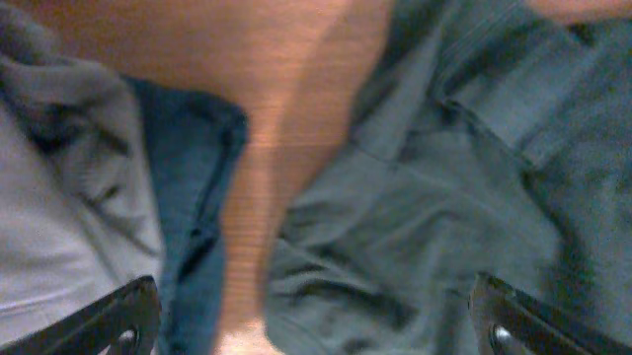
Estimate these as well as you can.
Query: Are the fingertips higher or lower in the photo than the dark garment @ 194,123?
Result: Lower
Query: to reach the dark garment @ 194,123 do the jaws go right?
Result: No
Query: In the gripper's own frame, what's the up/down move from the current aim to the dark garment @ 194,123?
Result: Up by 1.8 cm
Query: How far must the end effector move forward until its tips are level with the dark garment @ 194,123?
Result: 11.2 cm
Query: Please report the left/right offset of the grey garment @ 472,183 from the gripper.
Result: Right by 9.7 cm
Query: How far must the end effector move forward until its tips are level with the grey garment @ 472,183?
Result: 10.5 cm
